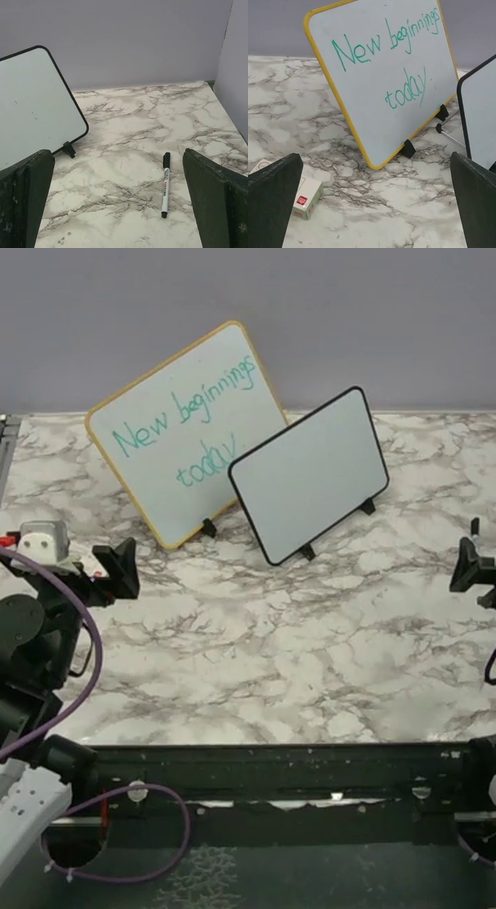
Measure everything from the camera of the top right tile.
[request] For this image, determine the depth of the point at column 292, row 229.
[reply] approx. 38.4 cm
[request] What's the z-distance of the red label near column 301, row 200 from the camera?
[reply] approx. 38.0 cm
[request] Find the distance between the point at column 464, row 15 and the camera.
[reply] approx. 63.7 cm
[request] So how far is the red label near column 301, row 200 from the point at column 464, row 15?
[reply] approx. 59.1 cm
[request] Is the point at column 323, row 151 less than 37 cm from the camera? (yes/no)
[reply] no
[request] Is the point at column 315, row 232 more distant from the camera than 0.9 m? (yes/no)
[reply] no
